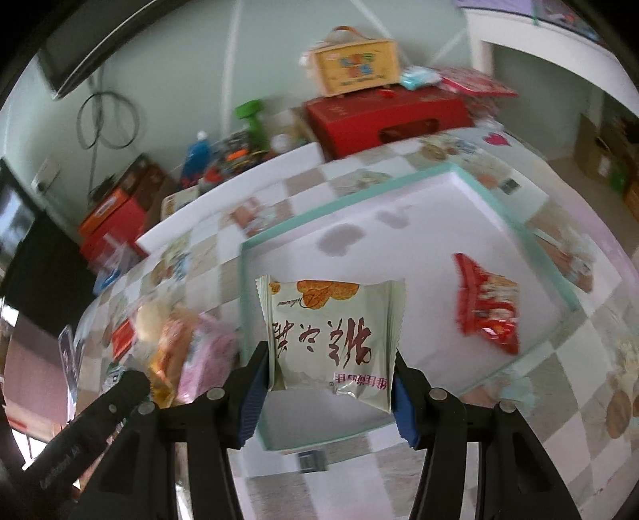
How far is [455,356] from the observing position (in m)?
0.177

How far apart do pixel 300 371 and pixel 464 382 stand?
0.470 ft

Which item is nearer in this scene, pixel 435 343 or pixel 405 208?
pixel 435 343

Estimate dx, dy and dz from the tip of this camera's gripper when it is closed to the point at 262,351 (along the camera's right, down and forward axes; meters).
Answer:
(-0.029, -0.005, -0.021)

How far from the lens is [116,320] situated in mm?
340

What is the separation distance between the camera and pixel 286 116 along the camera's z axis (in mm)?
559

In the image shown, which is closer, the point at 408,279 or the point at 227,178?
the point at 408,279

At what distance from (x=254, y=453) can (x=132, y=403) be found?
0.127m

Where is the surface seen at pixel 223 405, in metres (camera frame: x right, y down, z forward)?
(-0.035, 0.043, 0.073)

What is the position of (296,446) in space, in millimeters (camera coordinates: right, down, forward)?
(-22, 133, 167)

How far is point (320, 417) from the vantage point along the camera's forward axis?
18.5 centimetres

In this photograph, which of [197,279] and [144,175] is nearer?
[197,279]

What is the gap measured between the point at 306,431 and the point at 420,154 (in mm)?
392

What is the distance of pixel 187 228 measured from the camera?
1.360 ft

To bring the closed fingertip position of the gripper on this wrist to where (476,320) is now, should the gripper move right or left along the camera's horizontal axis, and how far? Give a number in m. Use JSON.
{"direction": "right", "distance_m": 0.105}

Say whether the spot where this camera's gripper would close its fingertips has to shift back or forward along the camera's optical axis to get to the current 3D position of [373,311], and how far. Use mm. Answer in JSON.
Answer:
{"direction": "back", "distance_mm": 23}

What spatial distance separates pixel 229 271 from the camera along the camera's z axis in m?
0.312

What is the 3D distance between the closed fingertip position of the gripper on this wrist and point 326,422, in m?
0.096

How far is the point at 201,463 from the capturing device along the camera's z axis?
4.5 cm

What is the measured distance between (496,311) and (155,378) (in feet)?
1.118

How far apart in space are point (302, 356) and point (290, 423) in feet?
0.409

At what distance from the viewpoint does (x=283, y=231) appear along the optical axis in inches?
11.39

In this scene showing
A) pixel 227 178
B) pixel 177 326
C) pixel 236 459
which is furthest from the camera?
pixel 227 178

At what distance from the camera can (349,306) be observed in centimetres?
10.8

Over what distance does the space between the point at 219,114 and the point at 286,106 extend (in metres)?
0.185

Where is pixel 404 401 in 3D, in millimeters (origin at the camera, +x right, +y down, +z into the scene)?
(30, 44, 80)

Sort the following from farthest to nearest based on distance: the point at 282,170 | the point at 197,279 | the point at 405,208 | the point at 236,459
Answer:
the point at 282,170
the point at 197,279
the point at 405,208
the point at 236,459
